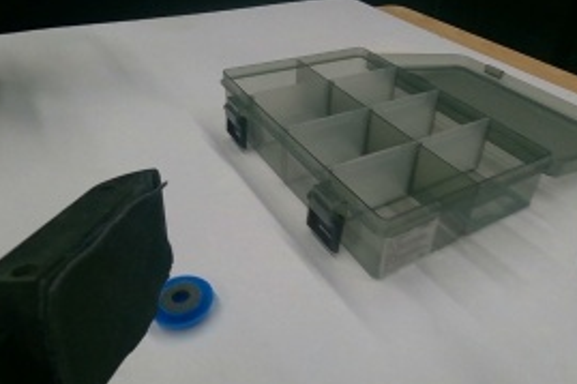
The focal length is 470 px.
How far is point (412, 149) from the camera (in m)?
0.275
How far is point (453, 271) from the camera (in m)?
0.248
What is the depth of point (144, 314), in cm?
8.0
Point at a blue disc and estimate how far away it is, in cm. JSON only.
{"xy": [185, 297], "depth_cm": 21.8}
